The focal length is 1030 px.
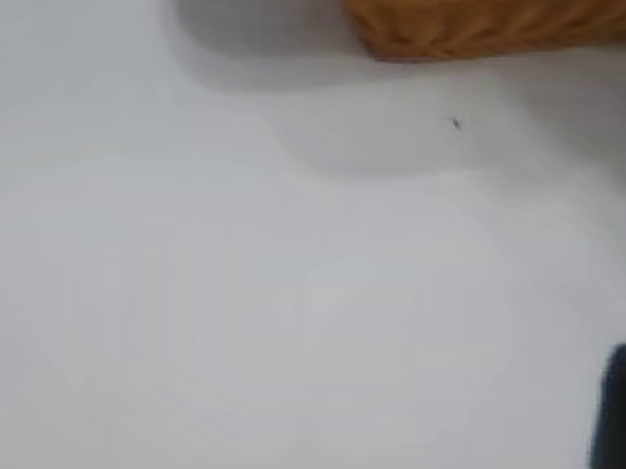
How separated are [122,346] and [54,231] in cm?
5.6

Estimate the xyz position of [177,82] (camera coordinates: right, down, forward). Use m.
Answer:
(-0.057, -0.064, 0.429)

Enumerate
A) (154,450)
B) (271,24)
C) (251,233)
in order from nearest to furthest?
(154,450) → (251,233) → (271,24)

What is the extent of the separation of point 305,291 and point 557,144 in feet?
0.413

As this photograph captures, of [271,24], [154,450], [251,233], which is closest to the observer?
[154,450]

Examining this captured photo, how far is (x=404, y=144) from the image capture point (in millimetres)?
418

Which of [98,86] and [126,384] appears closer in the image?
[126,384]

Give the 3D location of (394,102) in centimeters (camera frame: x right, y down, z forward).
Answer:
(3.4, -5.5, 42.9)

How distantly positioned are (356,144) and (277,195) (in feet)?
0.136

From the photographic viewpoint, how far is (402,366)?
0.364 meters

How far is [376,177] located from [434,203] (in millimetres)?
25

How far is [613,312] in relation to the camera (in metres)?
0.383

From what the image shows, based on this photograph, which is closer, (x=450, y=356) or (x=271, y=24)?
(x=450, y=356)

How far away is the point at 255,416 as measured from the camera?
13.78 inches

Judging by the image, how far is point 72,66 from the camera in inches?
16.91

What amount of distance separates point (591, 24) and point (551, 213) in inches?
3.34

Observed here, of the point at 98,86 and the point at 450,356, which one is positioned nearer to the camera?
the point at 450,356

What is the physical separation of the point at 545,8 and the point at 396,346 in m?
0.147

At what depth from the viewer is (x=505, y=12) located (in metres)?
0.404

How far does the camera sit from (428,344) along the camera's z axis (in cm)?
36.9

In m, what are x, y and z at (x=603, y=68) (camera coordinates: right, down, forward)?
(0.125, -0.072, 0.447)

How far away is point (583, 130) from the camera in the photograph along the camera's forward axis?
1.404ft

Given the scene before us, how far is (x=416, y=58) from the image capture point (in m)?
0.436
